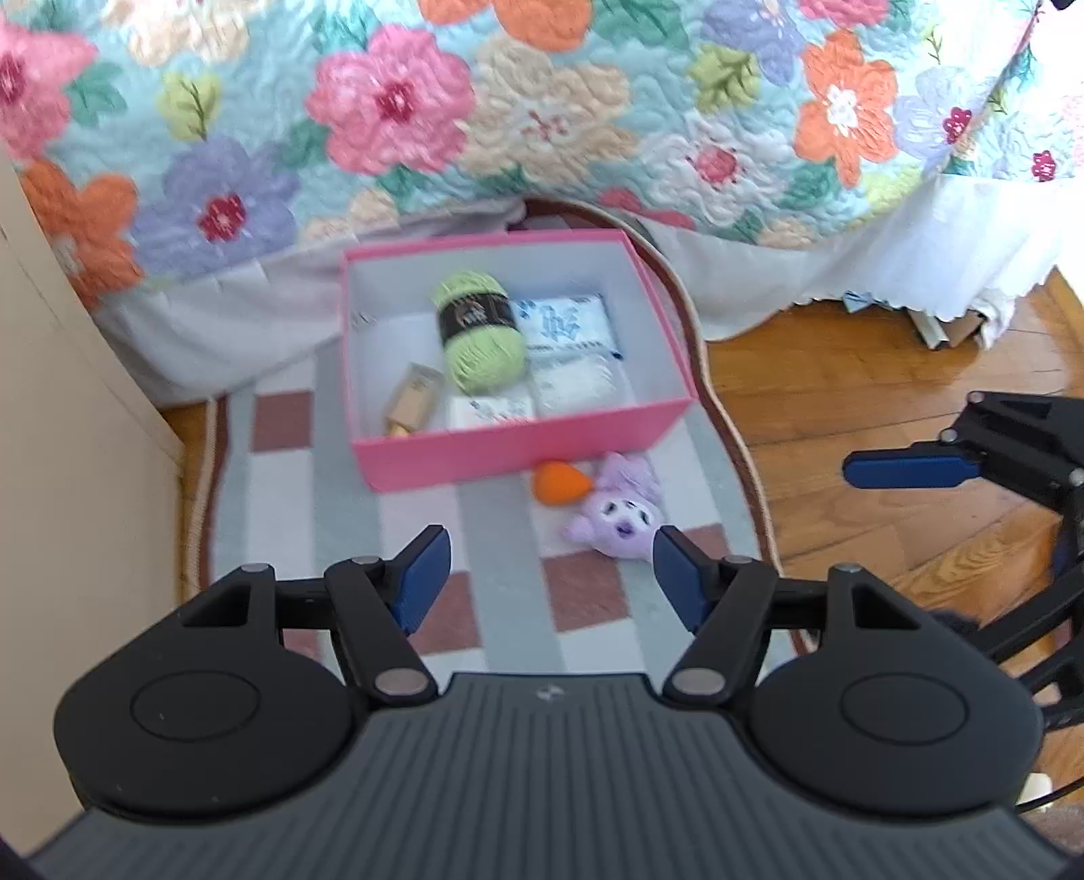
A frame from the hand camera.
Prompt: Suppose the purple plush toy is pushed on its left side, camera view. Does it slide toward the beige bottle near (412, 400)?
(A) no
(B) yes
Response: (A)

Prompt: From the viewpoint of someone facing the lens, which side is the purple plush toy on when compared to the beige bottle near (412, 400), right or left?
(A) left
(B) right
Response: (A)

